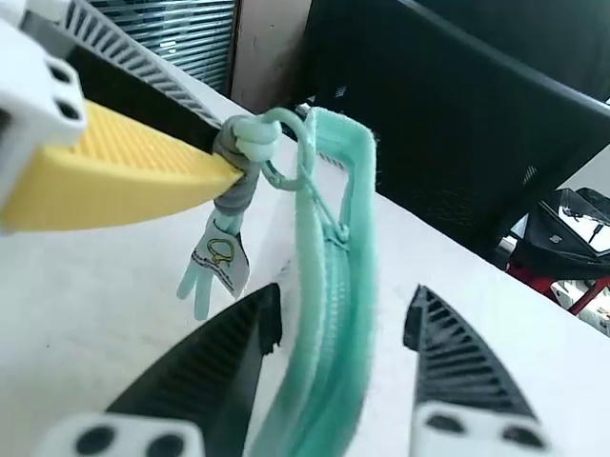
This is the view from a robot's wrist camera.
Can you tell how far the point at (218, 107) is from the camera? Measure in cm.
54.6 centimeters from the camera.

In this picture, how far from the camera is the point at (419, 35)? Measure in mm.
Around 602 millimeters.

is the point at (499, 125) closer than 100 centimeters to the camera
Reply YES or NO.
YES

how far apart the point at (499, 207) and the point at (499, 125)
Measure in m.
About 0.134 meters, straight-line.

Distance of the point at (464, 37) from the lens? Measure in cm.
56.9 centimeters from the camera.

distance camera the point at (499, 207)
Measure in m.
Its depth is about 0.673 meters.

